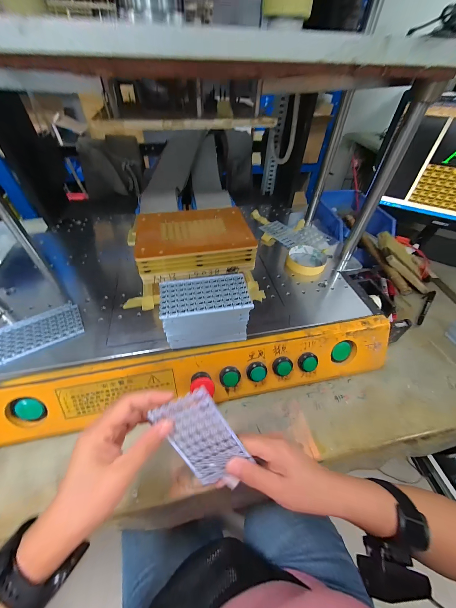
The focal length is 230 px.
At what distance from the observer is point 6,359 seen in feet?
1.044

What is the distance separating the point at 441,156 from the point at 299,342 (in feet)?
2.040

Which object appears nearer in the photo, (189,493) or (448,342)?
(189,493)

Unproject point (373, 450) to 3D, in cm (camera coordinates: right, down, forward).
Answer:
(21.8, 21.8, 34.0)

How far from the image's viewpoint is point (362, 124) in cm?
176.7

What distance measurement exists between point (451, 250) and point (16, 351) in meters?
1.040

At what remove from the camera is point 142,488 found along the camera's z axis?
29.5cm

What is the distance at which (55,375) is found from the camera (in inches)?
12.25

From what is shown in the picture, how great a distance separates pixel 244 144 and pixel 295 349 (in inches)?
25.18

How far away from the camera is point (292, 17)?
0.734ft

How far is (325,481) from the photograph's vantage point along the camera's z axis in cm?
25.3

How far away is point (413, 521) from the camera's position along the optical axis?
0.246 m

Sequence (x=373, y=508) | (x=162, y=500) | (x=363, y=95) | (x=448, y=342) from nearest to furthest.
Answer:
(x=373, y=508) → (x=162, y=500) → (x=448, y=342) → (x=363, y=95)

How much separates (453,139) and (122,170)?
0.847 m

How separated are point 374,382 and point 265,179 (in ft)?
2.029

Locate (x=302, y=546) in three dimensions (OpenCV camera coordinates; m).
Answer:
(0.134, 0.435, 0.408)

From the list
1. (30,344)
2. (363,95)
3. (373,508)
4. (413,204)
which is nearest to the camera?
(373,508)

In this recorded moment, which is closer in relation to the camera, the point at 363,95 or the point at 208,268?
the point at 208,268

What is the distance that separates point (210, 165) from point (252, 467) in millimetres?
722

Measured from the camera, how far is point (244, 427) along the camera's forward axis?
343 millimetres

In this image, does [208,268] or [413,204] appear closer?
[208,268]

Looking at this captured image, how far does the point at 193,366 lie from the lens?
33.7 cm

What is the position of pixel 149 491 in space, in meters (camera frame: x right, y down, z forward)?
(-0.102, 0.243, 0.295)
